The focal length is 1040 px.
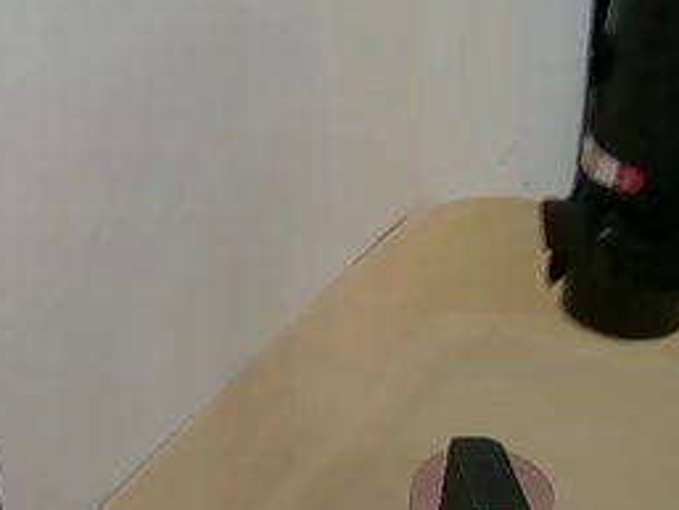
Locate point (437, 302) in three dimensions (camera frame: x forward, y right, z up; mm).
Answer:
(612, 54, -28)

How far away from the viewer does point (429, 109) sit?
563mm

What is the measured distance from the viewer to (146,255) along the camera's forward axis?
1.200ft

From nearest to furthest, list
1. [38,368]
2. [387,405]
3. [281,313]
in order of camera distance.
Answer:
[38,368], [281,313], [387,405]

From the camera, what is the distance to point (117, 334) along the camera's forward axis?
0.361m

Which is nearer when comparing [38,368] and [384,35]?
[38,368]

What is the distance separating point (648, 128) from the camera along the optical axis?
0.325m

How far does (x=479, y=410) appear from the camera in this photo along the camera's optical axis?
1.826 feet

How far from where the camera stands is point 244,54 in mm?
393

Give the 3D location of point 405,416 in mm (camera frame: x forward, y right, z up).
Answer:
(553, 34, -85)

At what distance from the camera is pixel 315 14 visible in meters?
0.435

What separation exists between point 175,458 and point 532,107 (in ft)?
1.296

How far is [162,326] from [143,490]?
0.063 meters

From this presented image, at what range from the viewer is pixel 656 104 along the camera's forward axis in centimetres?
32.1

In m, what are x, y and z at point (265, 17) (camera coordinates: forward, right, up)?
(0.401, -0.029, 0.088)

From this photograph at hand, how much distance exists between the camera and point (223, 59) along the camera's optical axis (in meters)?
0.382

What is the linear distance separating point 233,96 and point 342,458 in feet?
0.681

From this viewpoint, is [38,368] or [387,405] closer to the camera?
[38,368]

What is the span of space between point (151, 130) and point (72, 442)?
11.0 cm

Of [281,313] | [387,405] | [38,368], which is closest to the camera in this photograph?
[38,368]

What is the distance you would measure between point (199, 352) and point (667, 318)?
0.175 metres

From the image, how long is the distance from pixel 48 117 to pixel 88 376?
9.4cm

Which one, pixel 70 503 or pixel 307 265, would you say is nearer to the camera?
pixel 70 503
